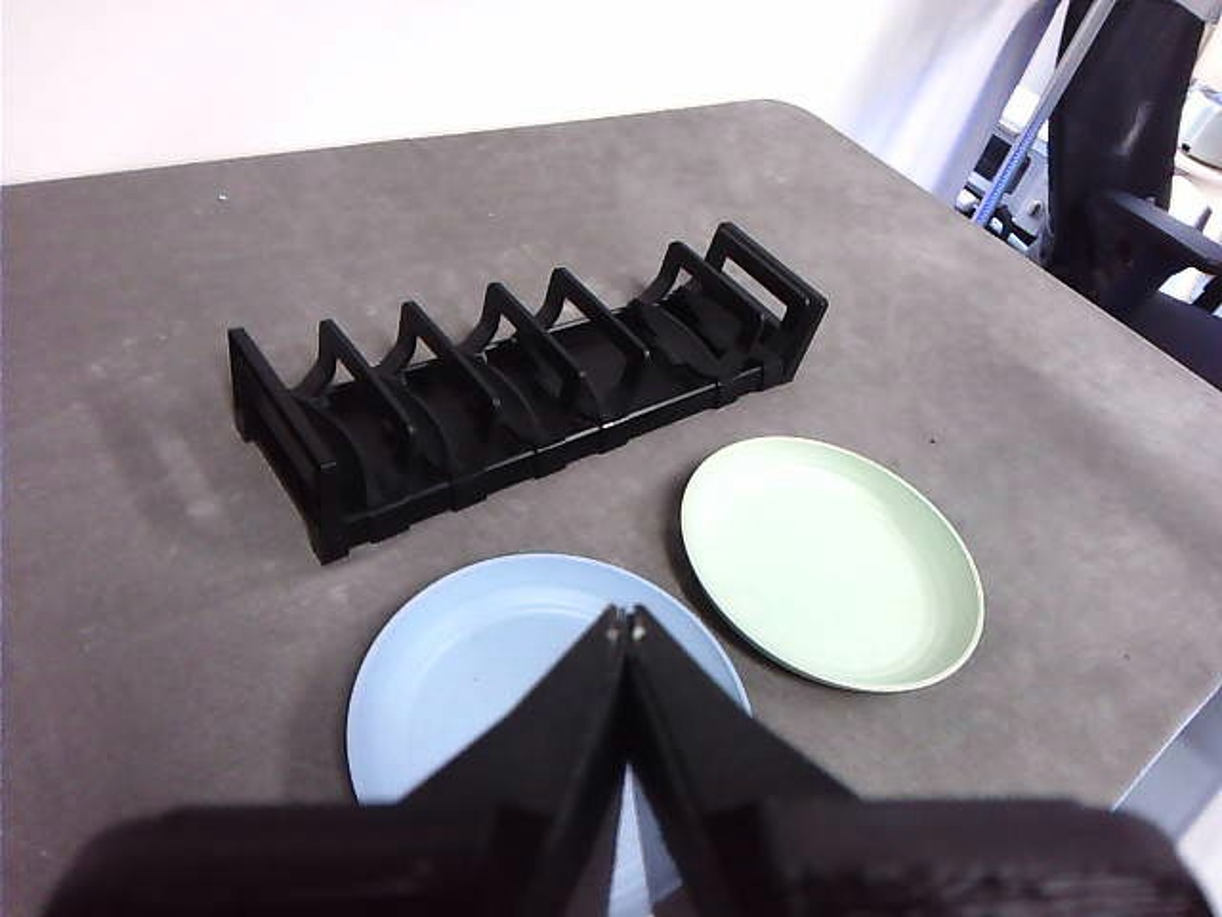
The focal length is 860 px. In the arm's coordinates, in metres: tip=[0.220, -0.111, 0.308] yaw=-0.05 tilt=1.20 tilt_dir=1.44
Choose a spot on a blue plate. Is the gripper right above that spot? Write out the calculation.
Blue plate: at (464, 650)
Going straight down, the gripper lands: below the picture
Gap right in the picture ≈ -0.028 m
Gap up in the picture ≈ 0.193 m
Picture right, in the arm's axes = (cos(yaw), sin(yaw)) = (cos(-0.05), sin(-0.05)) = (0.999, -0.050)
Picture up, in the arm's axes = (-sin(yaw), cos(yaw)) = (0.050, 0.999)
Move = gap right * picture right + gap up * picture up = -0.028 * (0.999, -0.050) + 0.193 * (0.050, 0.999) = (-0.018, 0.194) m
Goal = tip + move = (0.220, -0.111) + (-0.018, 0.194) = (0.202, 0.083) m
Length of the move = sqrt((-0.018)^2 + 0.194^2) = 0.195 m
Lined up (within 0.02 m)? 0.195 >= 0.02, so no
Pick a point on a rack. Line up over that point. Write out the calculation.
Rack: at (379, 449)
Going straight down, the gripper lands: below the picture
Gap right in the picture ≈ -0.096 m
Gap up in the picture ≈ 0.304 m
Picture right, in the arm's axes = (cos(yaw), sin(yaw)) = (cos(-0.05), sin(-0.05)) = (0.999, -0.050)
Picture up, in the arm's axes = (-sin(yaw), cos(yaw)) = (0.050, 0.999)
Move = gap right * picture right + gap up * picture up = -0.096 * (0.999, -0.050) + 0.304 * (0.050, 0.999) = (-0.081, 0.308) m
Goal = tip + move = (0.220, -0.111) + (-0.081, 0.308) = (0.139, 0.197) m
Length of the move = sqrt((-0.081)^2 + 0.308^2) = 0.318 m
Lined up before moving (within 0.02 m)? 0.318 >= 0.02, so no
